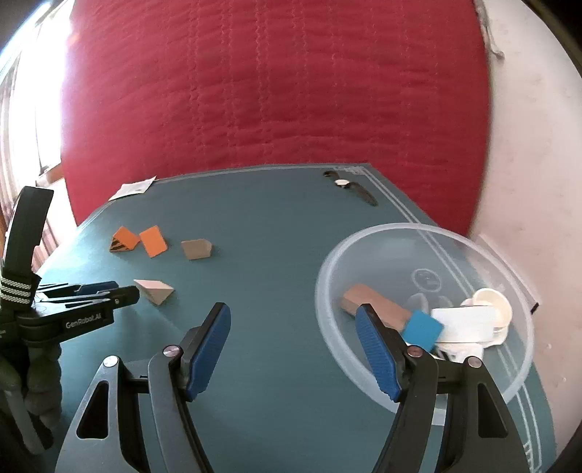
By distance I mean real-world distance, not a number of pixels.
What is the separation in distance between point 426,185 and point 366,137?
0.262 m

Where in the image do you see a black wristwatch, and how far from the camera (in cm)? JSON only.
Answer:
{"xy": [351, 186], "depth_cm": 42.6}

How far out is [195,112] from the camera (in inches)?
19.88

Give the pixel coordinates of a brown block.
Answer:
(378, 306)

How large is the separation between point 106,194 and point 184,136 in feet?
1.315

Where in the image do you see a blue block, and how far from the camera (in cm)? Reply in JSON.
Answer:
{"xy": [422, 329], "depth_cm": 14.6}

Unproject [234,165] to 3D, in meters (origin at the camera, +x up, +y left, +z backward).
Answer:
(0.231, 0.163, -0.593)

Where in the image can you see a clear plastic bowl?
[327, 277]

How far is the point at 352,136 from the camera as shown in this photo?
552mm

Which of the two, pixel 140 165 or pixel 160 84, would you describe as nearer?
pixel 160 84

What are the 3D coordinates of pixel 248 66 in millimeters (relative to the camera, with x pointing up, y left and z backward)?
(474, 114, -440)

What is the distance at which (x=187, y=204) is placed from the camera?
0.406m

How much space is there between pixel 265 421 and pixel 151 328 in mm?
138

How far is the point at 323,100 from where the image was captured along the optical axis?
499 millimetres

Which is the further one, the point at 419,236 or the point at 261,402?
the point at 419,236

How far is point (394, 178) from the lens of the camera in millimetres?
612

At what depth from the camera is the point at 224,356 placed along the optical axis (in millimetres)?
159

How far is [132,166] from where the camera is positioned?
0.563 m

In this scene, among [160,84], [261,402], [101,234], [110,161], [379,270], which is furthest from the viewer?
[110,161]

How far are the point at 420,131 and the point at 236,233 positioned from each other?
606 millimetres

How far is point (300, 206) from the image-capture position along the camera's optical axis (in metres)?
0.368
